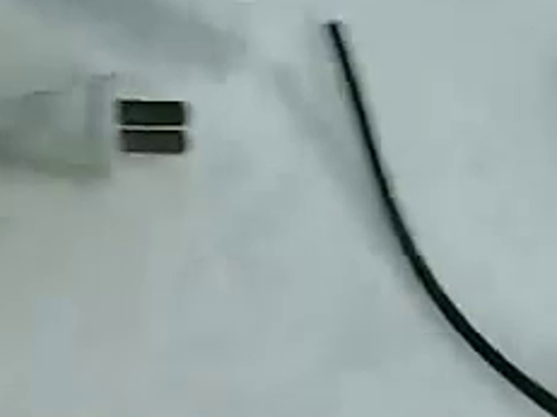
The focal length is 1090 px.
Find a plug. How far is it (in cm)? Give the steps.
Position in the image: (80, 124)
Opposite edges: (57, 87), (57, 167)
Size in the image = 167 - 87 = 80 px
Actual size ~ 1.8 cm
Depth = focal length * actual size / size in the image = 1090 * 1.8 / 80 = 24.5 cm
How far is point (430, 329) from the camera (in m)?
0.26
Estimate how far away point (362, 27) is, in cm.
26.1
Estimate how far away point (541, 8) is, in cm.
26.8
